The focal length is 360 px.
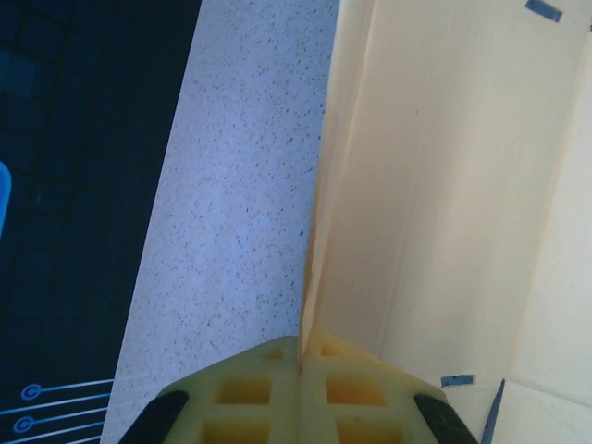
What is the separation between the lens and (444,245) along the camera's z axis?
0.129m

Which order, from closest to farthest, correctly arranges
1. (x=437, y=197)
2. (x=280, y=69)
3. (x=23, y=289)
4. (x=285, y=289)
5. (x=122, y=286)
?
(x=437, y=197), (x=285, y=289), (x=280, y=69), (x=23, y=289), (x=122, y=286)

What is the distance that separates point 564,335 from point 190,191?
34.0cm

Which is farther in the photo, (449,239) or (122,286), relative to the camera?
(122,286)

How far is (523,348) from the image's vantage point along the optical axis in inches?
5.88

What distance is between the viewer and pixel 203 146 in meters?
0.382

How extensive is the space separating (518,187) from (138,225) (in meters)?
0.407

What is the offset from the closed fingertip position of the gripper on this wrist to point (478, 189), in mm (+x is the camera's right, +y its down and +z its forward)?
(66, -46, 39)

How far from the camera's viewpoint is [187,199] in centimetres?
38.8

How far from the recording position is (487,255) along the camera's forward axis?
0.137 metres

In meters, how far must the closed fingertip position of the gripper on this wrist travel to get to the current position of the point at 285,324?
0.176

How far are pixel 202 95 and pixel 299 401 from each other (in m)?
0.397

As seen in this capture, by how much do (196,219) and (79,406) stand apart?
278mm

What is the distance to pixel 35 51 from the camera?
1.119ft

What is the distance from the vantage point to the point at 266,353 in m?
0.078

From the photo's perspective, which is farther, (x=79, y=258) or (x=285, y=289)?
(x=79, y=258)

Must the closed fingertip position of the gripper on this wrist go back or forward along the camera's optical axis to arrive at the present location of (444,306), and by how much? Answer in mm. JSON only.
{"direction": "forward", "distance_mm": 40}

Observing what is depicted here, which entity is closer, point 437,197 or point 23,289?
point 437,197

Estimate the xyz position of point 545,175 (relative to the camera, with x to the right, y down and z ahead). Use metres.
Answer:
(0.099, -0.018, 0.141)

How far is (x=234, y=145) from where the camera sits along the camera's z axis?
34.3 cm

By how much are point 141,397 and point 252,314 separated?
207 mm

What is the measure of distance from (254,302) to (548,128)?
225mm

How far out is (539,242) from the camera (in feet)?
0.475

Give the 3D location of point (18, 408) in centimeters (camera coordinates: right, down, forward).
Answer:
(-29.8, 20.1, 38.4)

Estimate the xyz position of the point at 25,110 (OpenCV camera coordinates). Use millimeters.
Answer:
(-261, -107, 343)

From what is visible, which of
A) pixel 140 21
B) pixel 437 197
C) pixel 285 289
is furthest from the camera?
pixel 140 21

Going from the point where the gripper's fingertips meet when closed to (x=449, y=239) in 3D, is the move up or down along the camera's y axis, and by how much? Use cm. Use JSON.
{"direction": "up", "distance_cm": 2.8}
